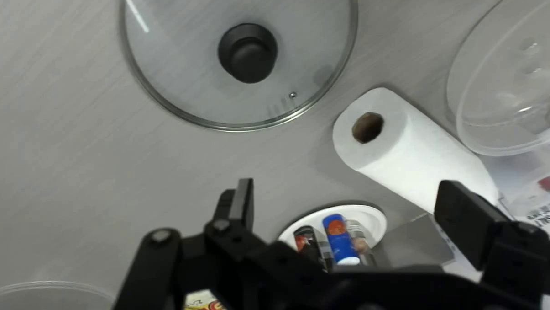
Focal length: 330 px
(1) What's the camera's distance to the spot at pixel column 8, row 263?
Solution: 54.4 cm.
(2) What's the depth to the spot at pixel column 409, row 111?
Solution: 39.7 cm.
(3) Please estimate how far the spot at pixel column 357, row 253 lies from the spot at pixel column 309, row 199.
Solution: 12.4 cm.
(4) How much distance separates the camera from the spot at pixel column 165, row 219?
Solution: 54.7 cm.
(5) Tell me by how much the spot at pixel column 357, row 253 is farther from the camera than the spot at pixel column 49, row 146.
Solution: 18.0 cm.
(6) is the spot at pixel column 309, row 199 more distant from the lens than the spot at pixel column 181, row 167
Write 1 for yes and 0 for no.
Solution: 1
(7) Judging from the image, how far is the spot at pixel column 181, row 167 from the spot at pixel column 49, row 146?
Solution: 15.6 cm.
